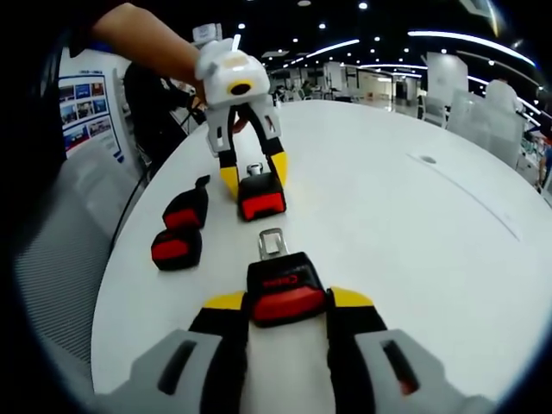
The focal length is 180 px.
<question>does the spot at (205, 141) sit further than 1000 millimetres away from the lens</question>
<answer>No.</answer>
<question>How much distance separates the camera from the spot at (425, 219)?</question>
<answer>I'd say 167 millimetres.</answer>
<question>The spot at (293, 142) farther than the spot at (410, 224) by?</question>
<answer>248 millimetres behind.</answer>
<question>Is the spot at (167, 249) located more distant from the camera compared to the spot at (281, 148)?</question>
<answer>No.</answer>
